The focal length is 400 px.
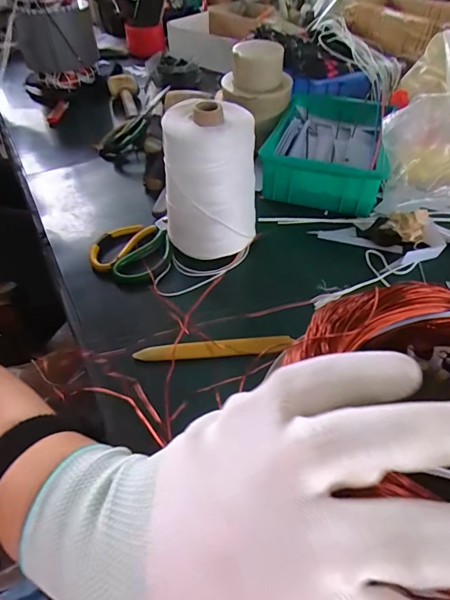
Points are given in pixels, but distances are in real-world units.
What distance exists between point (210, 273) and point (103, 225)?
0.575 ft

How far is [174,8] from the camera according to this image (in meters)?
1.157

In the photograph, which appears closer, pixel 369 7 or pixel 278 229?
pixel 278 229

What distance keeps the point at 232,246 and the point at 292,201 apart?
0.149m

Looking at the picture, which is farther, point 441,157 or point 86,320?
point 441,157

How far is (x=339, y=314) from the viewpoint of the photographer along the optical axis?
0.667 feet

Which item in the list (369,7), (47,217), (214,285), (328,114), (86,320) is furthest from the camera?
(369,7)

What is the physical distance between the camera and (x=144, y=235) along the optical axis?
54.9 cm

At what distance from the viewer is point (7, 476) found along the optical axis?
0.648ft

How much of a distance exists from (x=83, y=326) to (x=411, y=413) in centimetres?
40.0

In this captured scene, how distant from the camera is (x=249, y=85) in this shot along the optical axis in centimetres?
62.7

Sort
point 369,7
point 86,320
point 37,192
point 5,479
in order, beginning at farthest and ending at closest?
1. point 369,7
2. point 37,192
3. point 86,320
4. point 5,479

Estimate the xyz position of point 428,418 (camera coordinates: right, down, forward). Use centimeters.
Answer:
(6.1, 3.6, 12.1)

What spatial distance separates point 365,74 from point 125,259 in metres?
0.581

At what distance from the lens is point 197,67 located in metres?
0.947

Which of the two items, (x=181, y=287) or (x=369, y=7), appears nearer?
(x=181, y=287)

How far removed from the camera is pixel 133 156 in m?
0.732

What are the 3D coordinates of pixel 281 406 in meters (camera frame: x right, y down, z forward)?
(0.020, 0.037, 0.140)

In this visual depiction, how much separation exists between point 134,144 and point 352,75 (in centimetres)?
41.9

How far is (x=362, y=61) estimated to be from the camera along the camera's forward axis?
0.756 m

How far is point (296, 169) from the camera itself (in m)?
0.560

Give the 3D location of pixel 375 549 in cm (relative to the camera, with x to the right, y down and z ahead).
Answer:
(4.1, 6.8, 11.0)

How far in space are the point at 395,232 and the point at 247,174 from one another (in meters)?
0.213
